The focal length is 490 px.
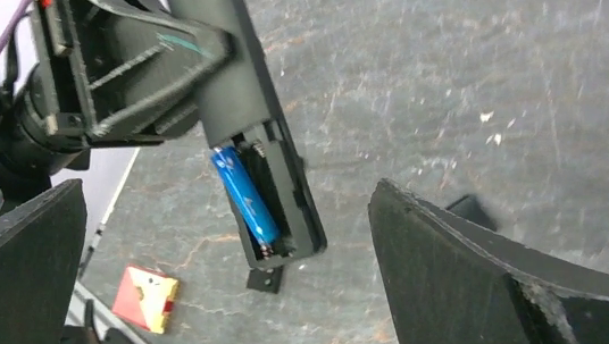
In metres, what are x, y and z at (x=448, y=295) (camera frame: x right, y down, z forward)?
(0.027, 0.024, 0.102)

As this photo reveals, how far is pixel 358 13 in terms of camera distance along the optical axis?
23.64 inches

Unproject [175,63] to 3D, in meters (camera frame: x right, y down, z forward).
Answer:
(-0.057, -0.048, 0.210)

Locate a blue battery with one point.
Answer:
[243,192]

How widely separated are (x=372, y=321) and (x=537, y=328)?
401 mm

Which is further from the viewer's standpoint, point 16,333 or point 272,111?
point 272,111

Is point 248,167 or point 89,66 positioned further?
point 89,66

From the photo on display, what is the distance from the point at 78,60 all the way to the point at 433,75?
375 millimetres

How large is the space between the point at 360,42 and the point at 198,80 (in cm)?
40.7

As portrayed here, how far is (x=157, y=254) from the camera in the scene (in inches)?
25.49

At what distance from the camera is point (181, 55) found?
20.8 cm

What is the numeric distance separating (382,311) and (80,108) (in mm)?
325

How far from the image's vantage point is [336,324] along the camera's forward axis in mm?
475

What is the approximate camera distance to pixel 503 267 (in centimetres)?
8.8

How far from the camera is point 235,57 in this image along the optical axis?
0.659ft

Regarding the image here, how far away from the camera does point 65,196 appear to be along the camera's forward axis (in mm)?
121

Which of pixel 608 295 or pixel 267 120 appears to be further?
pixel 267 120

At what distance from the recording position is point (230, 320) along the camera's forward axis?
543 mm
